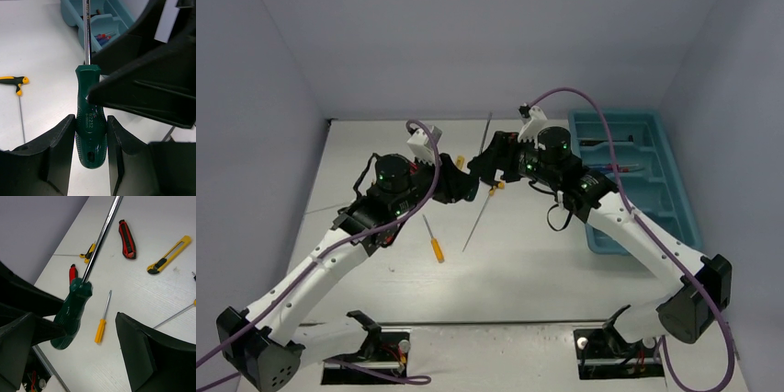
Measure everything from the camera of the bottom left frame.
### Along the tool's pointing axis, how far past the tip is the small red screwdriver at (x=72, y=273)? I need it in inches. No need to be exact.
14in

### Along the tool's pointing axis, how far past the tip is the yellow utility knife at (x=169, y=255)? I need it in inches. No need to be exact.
11in

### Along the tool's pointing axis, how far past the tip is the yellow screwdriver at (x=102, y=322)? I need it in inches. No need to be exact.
6in

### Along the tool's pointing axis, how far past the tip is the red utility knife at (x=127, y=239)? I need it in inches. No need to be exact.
15in

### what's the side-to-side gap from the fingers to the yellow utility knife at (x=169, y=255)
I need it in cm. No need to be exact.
right by 25cm

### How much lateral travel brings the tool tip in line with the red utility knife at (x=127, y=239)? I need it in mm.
right by 160mm

